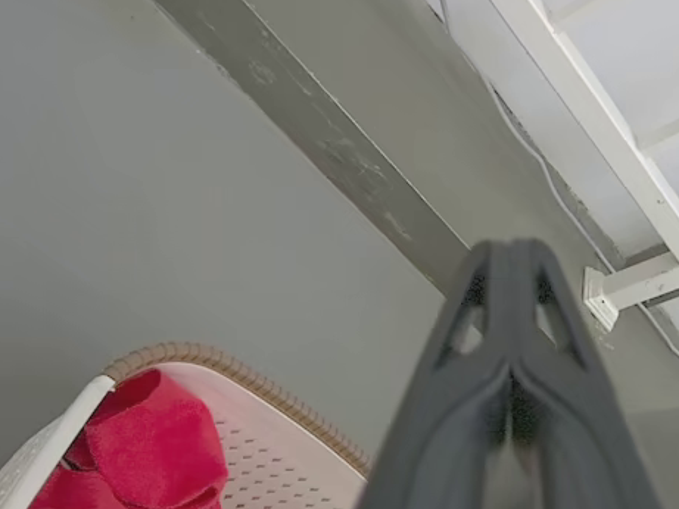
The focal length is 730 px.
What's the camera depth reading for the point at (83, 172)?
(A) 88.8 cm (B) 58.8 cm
B
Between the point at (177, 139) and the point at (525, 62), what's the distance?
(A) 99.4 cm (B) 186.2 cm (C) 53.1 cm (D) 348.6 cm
C
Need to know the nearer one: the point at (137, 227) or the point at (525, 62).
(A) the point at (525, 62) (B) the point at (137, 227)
B
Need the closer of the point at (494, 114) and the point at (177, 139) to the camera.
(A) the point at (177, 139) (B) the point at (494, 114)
A
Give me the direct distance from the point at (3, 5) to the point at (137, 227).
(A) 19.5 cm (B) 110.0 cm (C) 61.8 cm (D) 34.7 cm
A
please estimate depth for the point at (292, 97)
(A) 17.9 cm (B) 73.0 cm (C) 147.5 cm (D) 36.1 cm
B
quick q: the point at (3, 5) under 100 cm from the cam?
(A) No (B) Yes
B
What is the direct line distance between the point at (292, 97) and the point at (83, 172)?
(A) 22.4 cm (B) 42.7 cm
A
